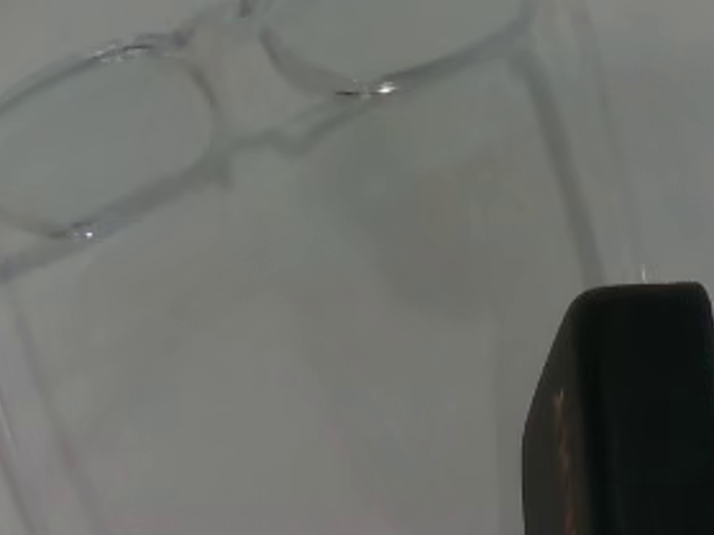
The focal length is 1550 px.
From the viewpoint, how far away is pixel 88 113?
0.400 meters

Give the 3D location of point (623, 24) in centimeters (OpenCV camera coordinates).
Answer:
(6.0, -5.5, 35.7)

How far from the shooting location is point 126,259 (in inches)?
15.11

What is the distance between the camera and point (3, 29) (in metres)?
0.415

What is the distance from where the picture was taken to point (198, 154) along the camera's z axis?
38.8 cm

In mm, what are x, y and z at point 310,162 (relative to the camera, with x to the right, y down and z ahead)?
(-11, -26, 378)

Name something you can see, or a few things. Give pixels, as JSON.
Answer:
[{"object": "glasses", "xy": [241, 55]}]

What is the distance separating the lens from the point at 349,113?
38.0 cm

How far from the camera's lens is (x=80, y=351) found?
0.378 metres

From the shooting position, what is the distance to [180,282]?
0.377m

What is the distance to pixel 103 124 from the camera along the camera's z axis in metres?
0.398
